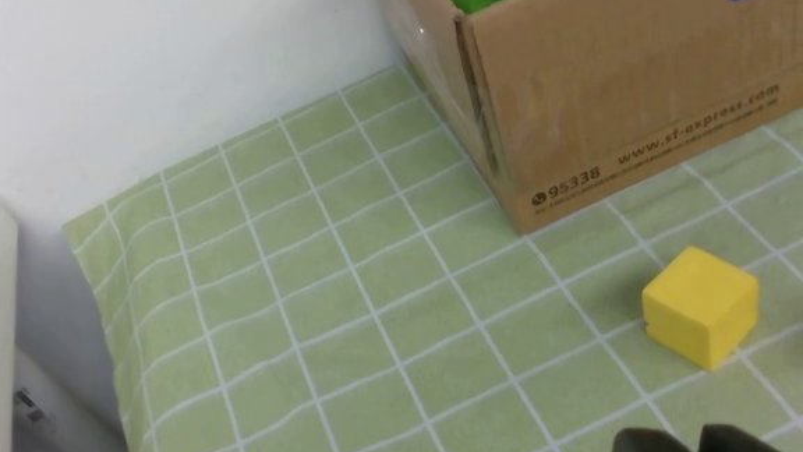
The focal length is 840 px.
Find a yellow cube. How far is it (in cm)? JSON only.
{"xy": [700, 306], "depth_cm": 38.4}
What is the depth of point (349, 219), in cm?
54.4
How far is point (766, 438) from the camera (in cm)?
37.4
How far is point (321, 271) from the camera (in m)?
0.522
